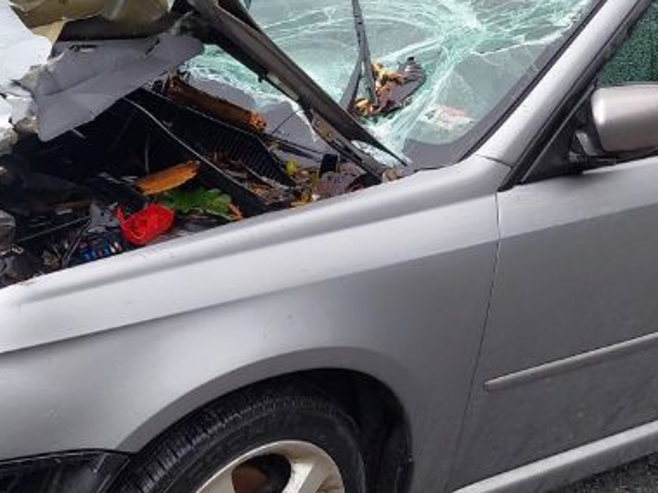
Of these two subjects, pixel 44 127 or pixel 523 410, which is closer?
pixel 44 127

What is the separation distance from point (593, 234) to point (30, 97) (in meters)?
1.31

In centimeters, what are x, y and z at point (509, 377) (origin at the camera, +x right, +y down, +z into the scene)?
(42, 30, 255)

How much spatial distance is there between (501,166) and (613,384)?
72 centimetres

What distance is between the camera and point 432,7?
2.86 m

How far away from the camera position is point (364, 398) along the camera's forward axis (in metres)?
2.43

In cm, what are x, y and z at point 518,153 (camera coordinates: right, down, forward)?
(42, -21, 249)

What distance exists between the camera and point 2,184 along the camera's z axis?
7.66ft

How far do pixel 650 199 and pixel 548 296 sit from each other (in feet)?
1.24

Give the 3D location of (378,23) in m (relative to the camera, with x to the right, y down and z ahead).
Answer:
(0.13, -0.59, 2.87)

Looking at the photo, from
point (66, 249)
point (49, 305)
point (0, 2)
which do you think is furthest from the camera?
point (0, 2)

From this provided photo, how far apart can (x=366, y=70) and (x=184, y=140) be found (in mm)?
523

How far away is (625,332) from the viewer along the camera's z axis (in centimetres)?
276

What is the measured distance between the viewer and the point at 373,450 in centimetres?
251

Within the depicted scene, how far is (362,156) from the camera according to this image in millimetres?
2419

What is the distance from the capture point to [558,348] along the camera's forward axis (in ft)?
8.59

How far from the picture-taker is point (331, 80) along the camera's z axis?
272cm

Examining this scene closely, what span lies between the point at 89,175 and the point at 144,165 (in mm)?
135

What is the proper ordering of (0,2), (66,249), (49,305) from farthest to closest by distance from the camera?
1. (0,2)
2. (66,249)
3. (49,305)

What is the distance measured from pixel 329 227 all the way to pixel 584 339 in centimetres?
79

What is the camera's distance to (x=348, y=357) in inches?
87.6

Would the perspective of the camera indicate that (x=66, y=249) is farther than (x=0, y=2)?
No

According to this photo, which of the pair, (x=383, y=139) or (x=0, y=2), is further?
(x=0, y=2)
